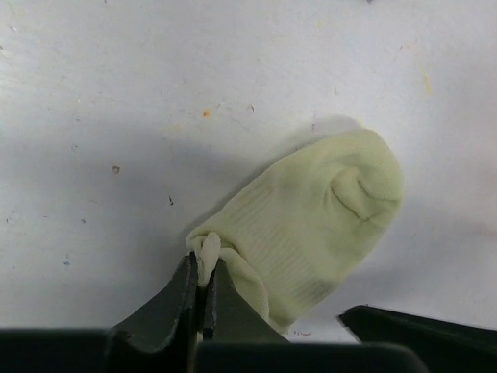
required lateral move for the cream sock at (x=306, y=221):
right
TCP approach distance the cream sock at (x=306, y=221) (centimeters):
3.3
